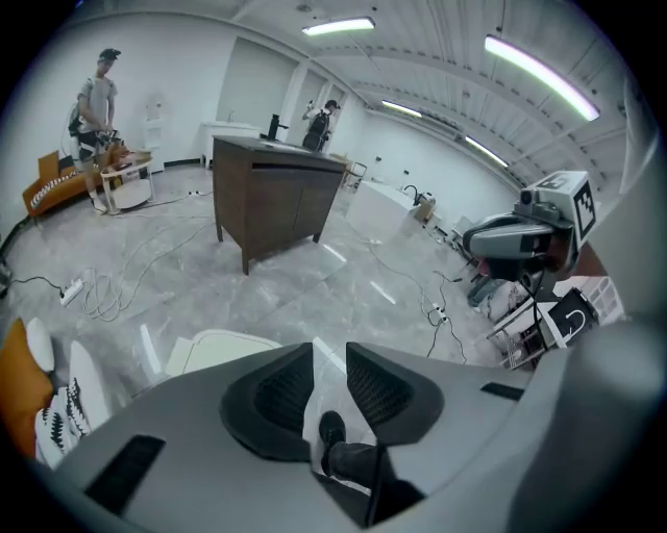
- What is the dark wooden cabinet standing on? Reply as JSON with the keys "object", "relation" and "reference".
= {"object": "dark wooden cabinet", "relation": "on", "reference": "shiny tiled floor"}
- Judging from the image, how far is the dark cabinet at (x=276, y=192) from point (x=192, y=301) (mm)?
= 769
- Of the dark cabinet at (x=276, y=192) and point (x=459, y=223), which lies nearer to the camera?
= dark cabinet at (x=276, y=192)
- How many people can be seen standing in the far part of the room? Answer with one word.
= Two
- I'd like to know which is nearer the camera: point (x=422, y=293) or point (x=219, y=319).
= point (x=219, y=319)
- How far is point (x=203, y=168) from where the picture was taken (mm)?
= 2041
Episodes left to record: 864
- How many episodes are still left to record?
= There are 864 episodes left to record.
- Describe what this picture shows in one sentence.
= A fisheye view from a gripper shows a bright white room with a shiny tiled floor, a dark wooden cabinet in the middle, scattered furniture and cables, and people standing in the background.
